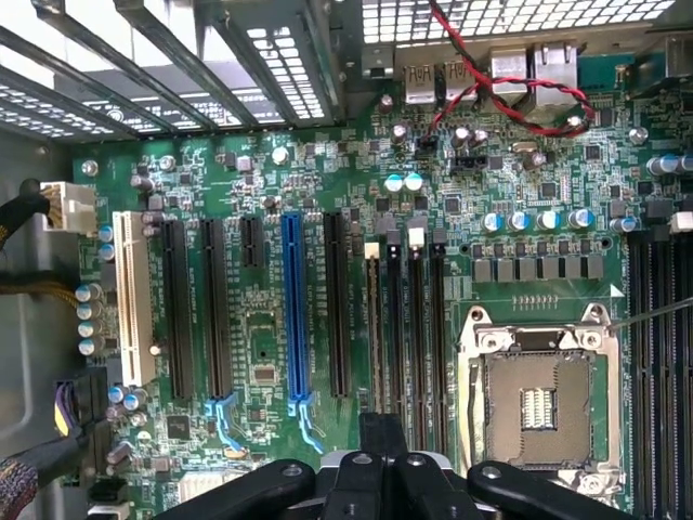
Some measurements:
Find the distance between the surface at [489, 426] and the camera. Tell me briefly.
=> Roughly 8.2 inches.
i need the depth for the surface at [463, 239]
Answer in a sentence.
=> Its depth is about 8.2 inches.
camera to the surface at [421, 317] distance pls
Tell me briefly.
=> Somewhere near 8.2 inches.
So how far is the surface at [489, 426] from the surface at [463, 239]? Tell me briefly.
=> 3.6 inches
